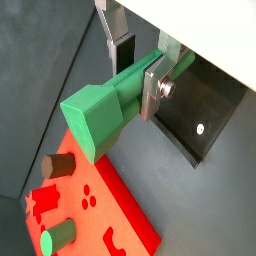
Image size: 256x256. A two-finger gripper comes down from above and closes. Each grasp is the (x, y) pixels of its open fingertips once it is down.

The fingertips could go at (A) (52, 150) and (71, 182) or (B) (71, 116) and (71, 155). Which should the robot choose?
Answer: A

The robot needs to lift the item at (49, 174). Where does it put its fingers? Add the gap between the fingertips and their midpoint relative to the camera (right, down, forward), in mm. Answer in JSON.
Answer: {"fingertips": [[61, 146], [62, 184]], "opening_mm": 53, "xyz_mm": [-118, 51, 292]}

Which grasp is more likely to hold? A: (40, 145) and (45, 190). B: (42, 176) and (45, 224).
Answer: B

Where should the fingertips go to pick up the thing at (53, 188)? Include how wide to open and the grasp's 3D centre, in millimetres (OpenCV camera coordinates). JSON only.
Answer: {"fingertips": [[43, 179], [47, 219]], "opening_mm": 58, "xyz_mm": [-159, 105, 311]}

